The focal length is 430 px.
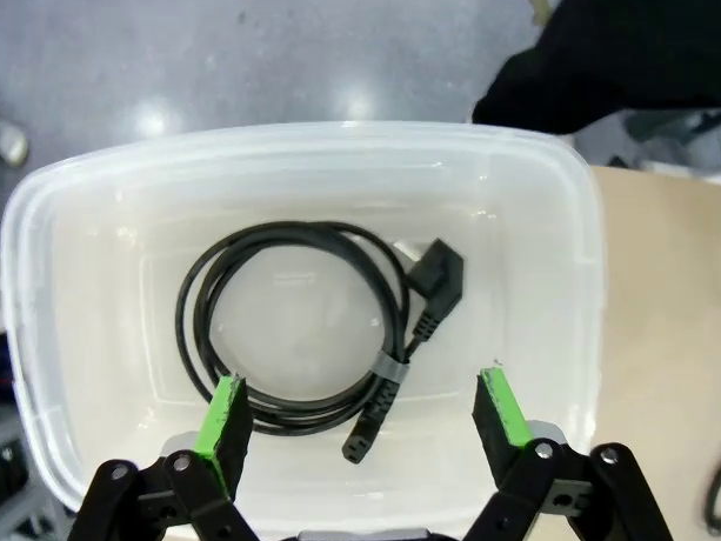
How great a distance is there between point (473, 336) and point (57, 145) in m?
1.511

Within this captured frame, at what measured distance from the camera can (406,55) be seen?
1159mm

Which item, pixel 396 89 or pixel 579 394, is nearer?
pixel 579 394

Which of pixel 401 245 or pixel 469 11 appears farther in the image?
pixel 469 11

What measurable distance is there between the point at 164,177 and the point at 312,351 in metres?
0.155

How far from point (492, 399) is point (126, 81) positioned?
1.482 meters

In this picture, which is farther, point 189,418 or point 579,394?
point 189,418

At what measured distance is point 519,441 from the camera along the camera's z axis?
0.101 m

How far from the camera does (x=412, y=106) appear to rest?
1166 millimetres

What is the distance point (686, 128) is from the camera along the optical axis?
111.3 cm

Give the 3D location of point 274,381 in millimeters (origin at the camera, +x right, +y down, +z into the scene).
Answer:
(-63, 81, 300)

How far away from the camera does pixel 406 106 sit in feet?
3.827

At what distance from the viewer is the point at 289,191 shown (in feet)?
0.924

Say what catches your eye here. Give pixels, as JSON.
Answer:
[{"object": "clear plastic bin", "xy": [575, 224]}]

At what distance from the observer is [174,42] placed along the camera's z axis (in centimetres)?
116.3

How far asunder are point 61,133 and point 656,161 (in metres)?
2.033

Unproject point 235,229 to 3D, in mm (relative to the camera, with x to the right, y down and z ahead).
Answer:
(-87, -29, 289)

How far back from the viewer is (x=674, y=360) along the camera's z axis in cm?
31.1
